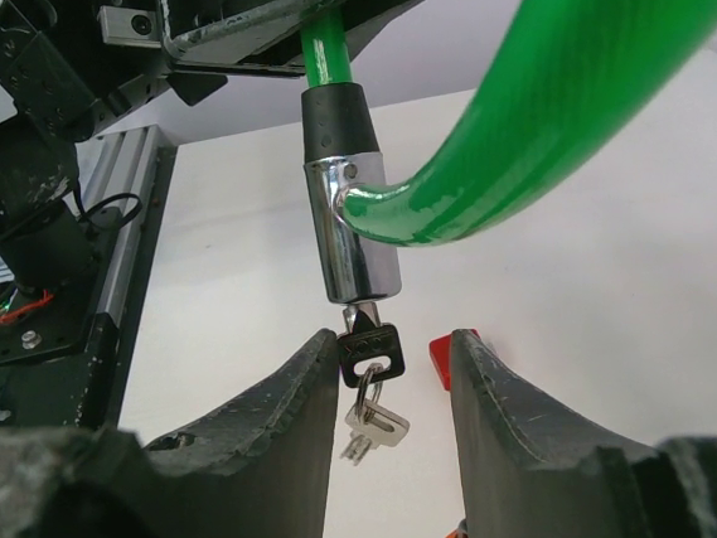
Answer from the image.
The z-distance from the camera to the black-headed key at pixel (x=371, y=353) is 0.140 m.
